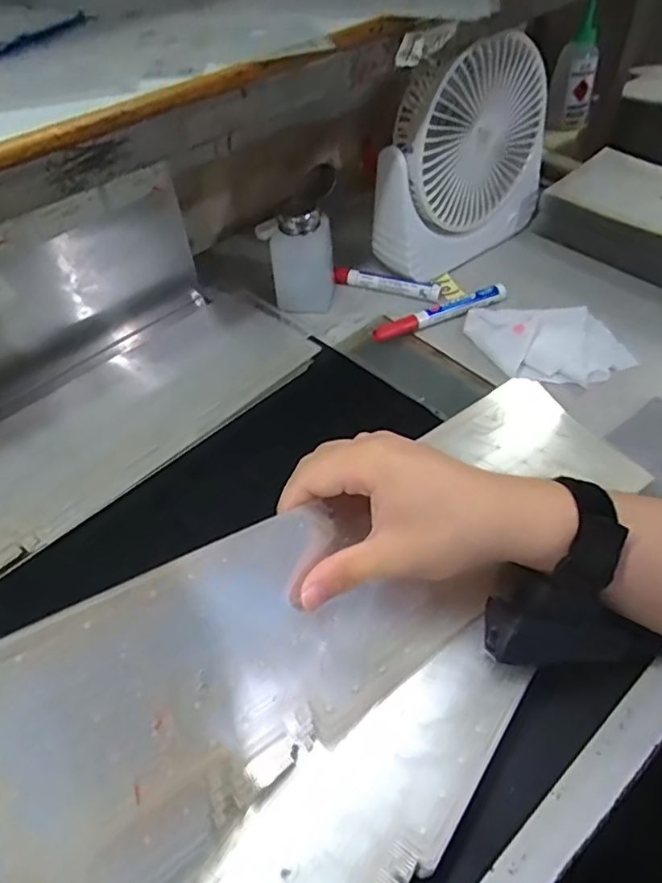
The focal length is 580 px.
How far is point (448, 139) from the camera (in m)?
0.538
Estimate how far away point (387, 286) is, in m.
0.592
